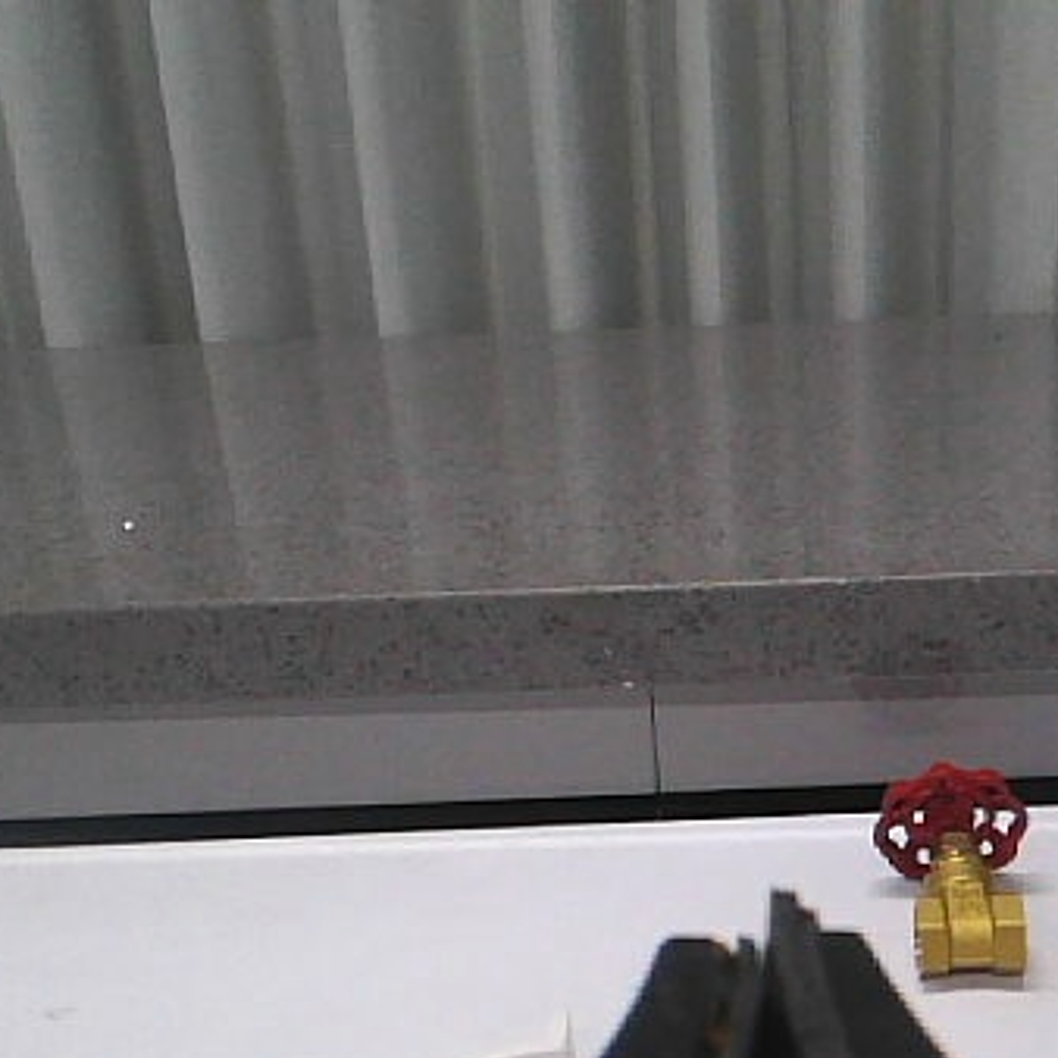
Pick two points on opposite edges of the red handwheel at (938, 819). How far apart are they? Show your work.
Actual span: about 5.1 cm
Edge pixels: (873, 828), (1025, 809)
Apparent span = sqrt((1025 - 873)^2 + (828 - 809)^2) = 153 px
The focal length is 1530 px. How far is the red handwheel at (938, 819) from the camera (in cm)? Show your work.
Distance from the camera = focal length * actual span / apparent span = 1530 * 5.1 / 153 = 51.0 cm
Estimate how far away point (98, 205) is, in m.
1.09
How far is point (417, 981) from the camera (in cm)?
49.4
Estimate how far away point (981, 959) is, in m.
0.47
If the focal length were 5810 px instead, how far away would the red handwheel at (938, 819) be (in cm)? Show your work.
Distance from the camera = focal length * actual span / apparent span = 5810 * 5.1 / 153 = 193.7 cm
